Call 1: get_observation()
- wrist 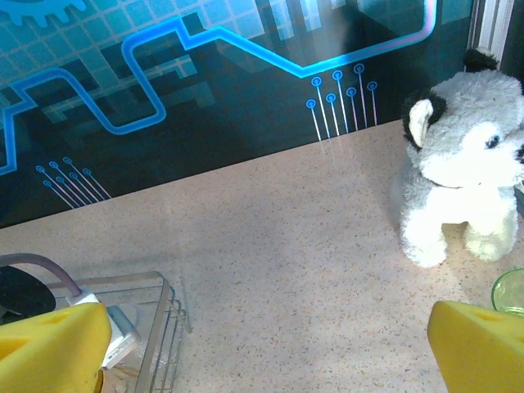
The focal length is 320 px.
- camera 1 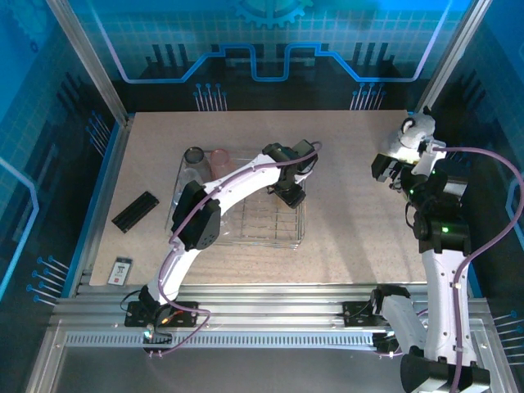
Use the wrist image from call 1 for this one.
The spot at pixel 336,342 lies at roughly 15.2 inches from the camera.
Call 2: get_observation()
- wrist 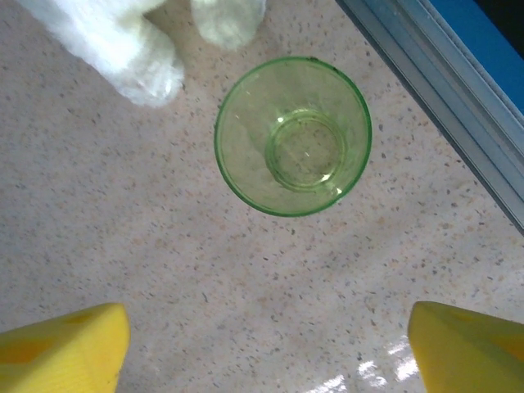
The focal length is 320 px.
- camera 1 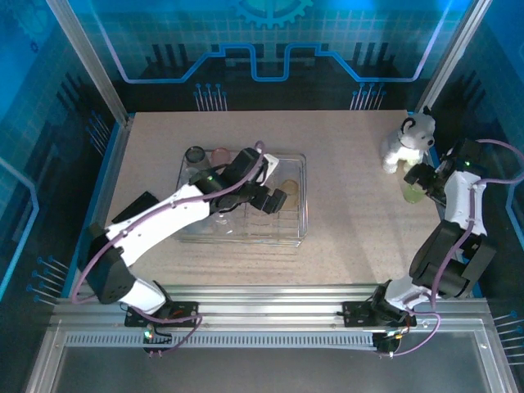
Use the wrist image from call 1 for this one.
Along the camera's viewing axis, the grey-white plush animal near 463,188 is 13.1 inches out.
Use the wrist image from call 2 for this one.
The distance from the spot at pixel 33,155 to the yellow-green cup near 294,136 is 9.1 inches.
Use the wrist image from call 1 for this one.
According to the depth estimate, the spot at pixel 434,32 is 19.6 inches from the camera.
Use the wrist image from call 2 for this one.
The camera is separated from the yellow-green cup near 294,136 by 8.8 inches.
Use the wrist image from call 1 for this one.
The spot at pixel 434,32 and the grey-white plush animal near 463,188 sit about 12.1 inches from each other.
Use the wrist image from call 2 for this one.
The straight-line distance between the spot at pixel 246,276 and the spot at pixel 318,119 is 4.9 inches.
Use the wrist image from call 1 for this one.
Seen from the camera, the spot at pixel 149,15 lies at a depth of 18.9 inches.
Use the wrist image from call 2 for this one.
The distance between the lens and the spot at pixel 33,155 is 11.0 inches.
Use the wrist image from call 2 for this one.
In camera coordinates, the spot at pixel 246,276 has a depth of 9.4 inches.
